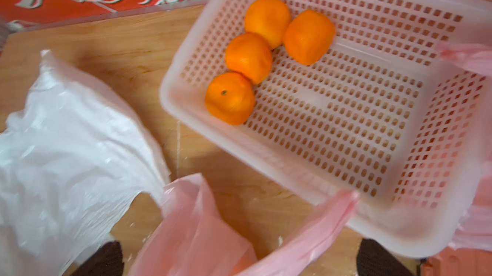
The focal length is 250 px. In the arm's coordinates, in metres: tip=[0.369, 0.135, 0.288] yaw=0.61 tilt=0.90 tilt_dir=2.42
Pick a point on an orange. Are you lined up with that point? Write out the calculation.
Orange: at (266, 21)
Spot straight below the gripper: (279, 242)
Offset right in the picture ≈ -0.022 m
Offset up in the picture ≈ 0.276 m
Picture right, in the arm's axes = (cos(yaw), sin(yaw)) = (cos(0.61), sin(0.61)) = (0.820, 0.573)
Picture up, in the arm's axes = (-sin(yaw), cos(yaw)) = (-0.573, 0.820)
Move = offset right * picture right + offset up * picture up = -0.022 * (0.820, 0.573) + 0.276 * (-0.573, 0.820) = (-0.176, 0.214) m
New position = tip + move = (0.369, 0.135) + (-0.176, 0.214) = (0.193, 0.349) m
Length of the move = sqrt((-0.176)^2 + 0.214^2) = 0.277 m
Lined up (within 0.02 m)? 0.277 >= 0.02, so no
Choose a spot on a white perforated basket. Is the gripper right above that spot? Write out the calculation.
White perforated basket: at (378, 122)
Spot straight below the gripper: (279, 242)
Offset right in the picture ≈ 0.119 m
Offset up in the picture ≈ 0.137 m
Picture right, in the arm's axes = (cos(yaw), sin(yaw)) = (cos(0.61), sin(0.61)) = (0.820, 0.573)
Picture up, in the arm's axes = (-sin(yaw), cos(yaw)) = (-0.573, 0.820)
Move = offset right * picture right + offset up * picture up = 0.119 * (0.820, 0.573) + 0.137 * (-0.573, 0.820) = (0.019, 0.181) m
New position = tip + move = (0.369, 0.135) + (0.019, 0.181) = (0.388, 0.316) m
Length of the move = sqrt(0.019^2 + 0.181^2) = 0.182 m
Lined up (within 0.02 m)? 0.182 >= 0.02, so no
